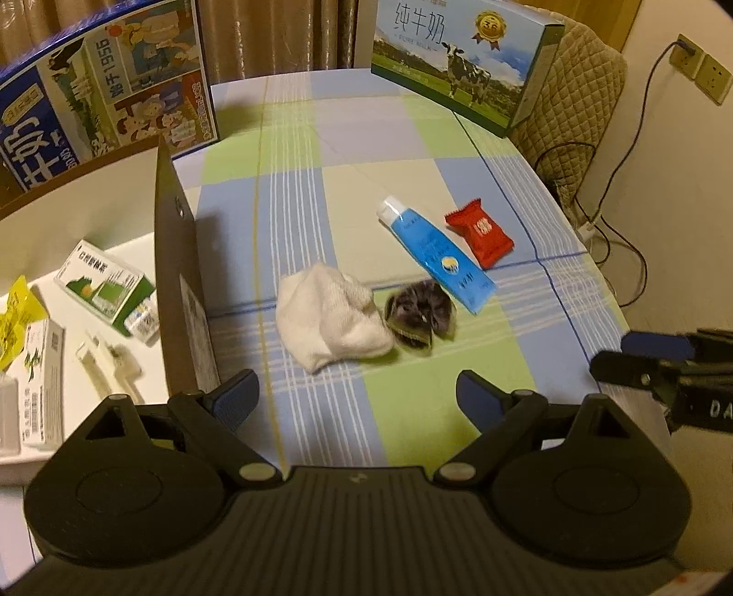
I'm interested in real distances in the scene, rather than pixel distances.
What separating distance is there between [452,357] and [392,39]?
51.0 cm

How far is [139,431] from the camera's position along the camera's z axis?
67 mm

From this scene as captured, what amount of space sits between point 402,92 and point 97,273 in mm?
518

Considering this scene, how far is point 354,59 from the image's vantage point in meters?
1.219

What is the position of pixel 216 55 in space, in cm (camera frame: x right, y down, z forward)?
(-61.2, -101.5, 112.1)

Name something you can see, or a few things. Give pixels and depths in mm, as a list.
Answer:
- checked desk (348,151): 412 mm
- dark frilly scrunchie (419,314): 270 mm
- red snack packet (479,234): 332 mm
- blue tube (435,255): 328 mm
- green-and-white carton (103,284): 257 mm
- brown box (177,275): 211 mm

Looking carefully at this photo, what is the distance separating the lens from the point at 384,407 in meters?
0.260

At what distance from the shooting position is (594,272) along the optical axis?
0.346 metres

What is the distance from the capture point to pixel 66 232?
0.852ft

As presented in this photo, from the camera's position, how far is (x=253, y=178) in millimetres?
377

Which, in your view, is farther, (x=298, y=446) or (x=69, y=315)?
(x=69, y=315)

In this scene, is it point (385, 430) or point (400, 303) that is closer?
point (385, 430)

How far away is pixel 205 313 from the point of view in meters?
0.289

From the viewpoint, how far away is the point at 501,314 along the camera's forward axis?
311 mm

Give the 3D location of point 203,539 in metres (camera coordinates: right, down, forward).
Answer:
(-0.025, 0.040, 0.040)

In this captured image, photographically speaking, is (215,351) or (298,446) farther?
(215,351)

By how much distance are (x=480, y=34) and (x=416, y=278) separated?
0.368 m

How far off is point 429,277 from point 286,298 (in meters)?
0.138
